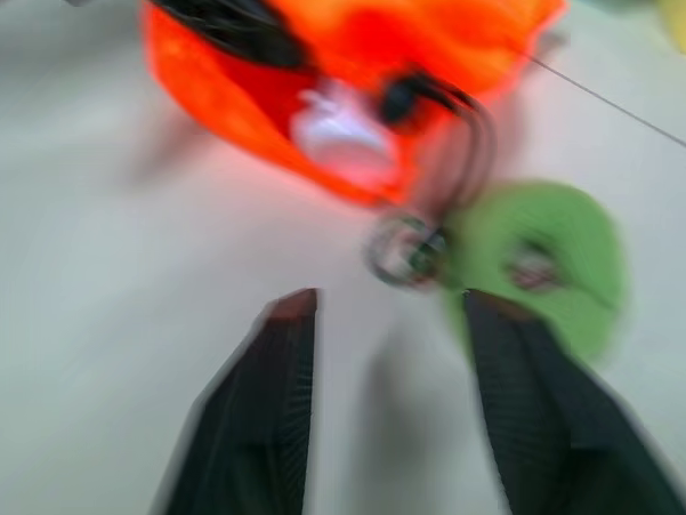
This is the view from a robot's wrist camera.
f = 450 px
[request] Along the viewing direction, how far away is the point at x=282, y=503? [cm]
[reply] roughly 6.5cm
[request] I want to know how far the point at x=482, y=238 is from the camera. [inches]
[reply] roughly 5.9in
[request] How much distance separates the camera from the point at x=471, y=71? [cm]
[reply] roughly 16.6cm
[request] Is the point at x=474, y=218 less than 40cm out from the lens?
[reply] yes
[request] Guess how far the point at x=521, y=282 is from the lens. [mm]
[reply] roughly 145mm
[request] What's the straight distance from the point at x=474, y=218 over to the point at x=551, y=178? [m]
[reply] roughly 0.046m
